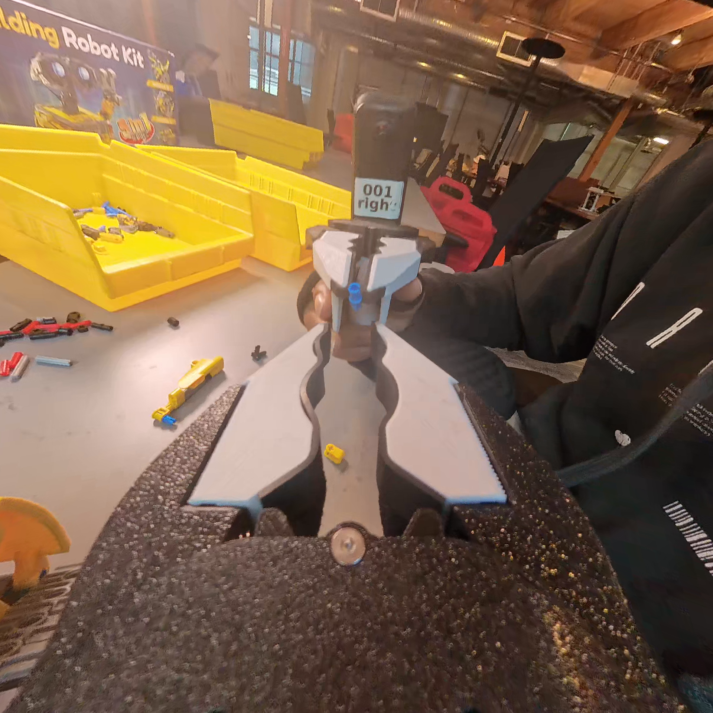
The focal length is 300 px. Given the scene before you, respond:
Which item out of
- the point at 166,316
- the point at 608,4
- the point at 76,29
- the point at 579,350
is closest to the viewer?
the point at 166,316

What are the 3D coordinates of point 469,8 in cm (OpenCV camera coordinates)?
(166.8, -512.0, 439.9)

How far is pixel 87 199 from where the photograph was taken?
1.508 feet

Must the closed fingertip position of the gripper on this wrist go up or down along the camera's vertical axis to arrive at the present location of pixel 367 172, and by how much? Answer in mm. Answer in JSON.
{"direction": "up", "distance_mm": 130}

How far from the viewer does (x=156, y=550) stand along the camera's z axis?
5.5 cm

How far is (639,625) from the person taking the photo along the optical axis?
166 mm

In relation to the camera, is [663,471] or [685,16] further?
[685,16]

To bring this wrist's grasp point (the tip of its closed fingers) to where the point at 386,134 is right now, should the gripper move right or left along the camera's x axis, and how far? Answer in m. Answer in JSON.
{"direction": "right", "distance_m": 0.022}

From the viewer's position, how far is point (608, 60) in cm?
444.8

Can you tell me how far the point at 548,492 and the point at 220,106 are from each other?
111.9 cm

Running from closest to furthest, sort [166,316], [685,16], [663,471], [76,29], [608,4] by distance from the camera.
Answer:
[663,471]
[166,316]
[76,29]
[685,16]
[608,4]

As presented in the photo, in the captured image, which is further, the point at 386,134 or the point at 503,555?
the point at 386,134

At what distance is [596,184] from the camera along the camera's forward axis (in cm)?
434.1

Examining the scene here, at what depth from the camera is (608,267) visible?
288 mm

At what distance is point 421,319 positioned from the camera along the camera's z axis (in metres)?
0.354

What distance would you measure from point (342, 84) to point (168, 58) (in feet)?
18.412

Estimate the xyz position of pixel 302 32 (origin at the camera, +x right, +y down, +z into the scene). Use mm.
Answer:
(-698, -4186, 3864)

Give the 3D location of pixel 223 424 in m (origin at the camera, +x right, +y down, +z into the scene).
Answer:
(-0.036, 0.018, 0.081)

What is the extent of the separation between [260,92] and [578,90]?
211.61 inches

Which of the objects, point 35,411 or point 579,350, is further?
point 579,350

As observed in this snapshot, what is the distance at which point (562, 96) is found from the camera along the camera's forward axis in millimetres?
4987

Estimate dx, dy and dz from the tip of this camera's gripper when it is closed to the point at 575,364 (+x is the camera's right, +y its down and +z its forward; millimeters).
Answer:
(421, 29, 424)

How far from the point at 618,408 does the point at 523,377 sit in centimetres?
24.5

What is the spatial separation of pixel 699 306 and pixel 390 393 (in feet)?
0.823

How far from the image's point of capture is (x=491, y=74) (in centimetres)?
480.9

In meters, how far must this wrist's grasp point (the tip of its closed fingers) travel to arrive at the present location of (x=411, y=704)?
0.129

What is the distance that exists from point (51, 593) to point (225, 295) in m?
0.319
